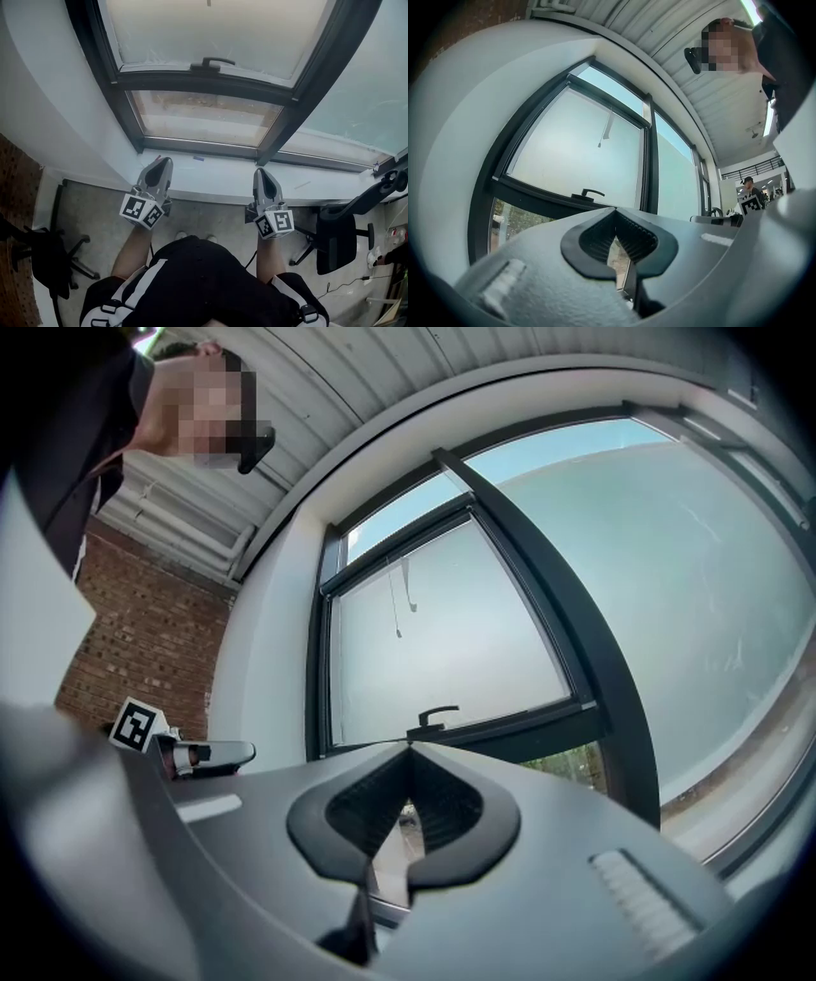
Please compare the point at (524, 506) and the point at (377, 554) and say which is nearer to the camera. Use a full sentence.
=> Comparing the point at (524, 506) and the point at (377, 554), the smaller distance from the camera belongs to the point at (524, 506).
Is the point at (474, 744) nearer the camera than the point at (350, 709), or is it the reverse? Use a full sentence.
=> Looking at the point at (474, 744) and the point at (350, 709), what sits nearer the lens is the point at (474, 744).
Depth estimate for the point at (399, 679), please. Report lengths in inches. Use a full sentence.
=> The scene depth at the point at (399, 679) is 24.8 inches.
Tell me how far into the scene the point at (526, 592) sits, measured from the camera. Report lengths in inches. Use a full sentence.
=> Along the camera's viewing axis, the point at (526, 592) is 17.4 inches out.
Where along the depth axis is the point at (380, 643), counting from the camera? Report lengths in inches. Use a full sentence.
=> The point at (380, 643) sits 28.3 inches from the camera.
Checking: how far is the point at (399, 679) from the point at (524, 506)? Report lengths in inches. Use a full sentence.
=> Taking depth into account, the point at (399, 679) and the point at (524, 506) are 30.8 inches apart.
